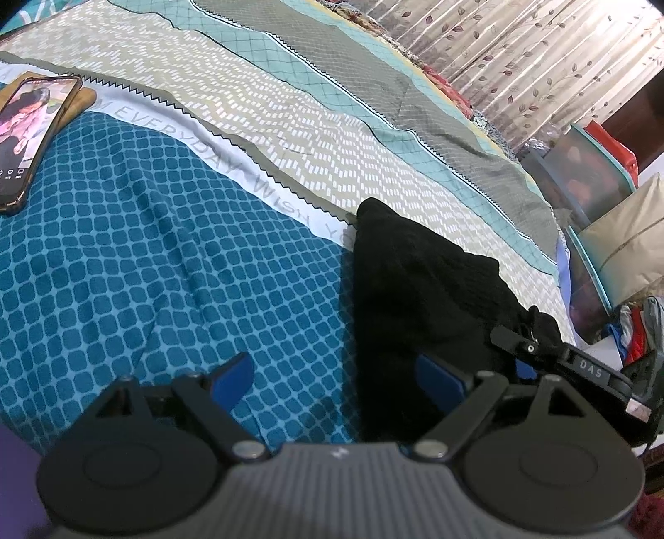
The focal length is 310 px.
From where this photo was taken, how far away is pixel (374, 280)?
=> 0.231 m
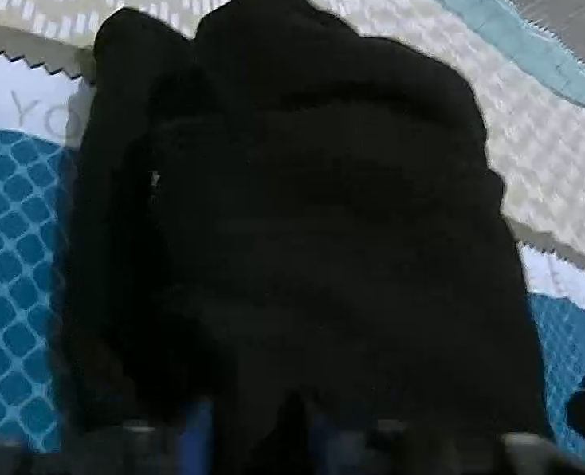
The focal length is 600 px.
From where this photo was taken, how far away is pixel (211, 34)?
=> 0.225 m
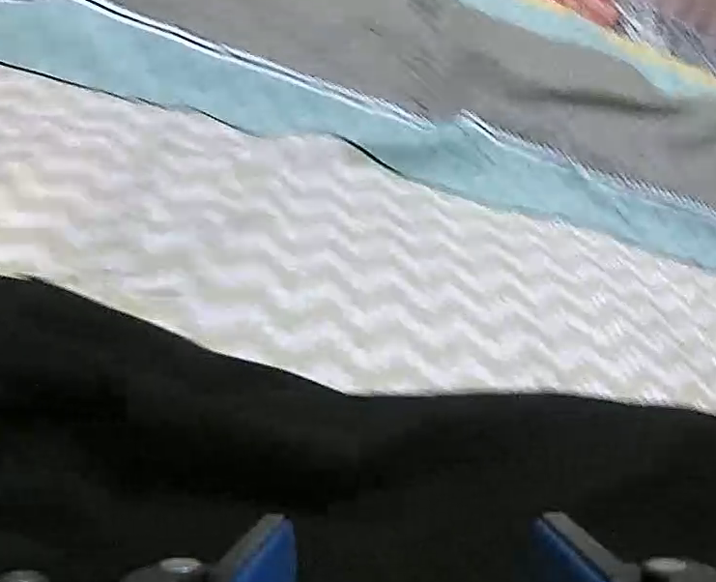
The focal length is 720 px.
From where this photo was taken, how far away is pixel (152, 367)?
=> 0.271 m
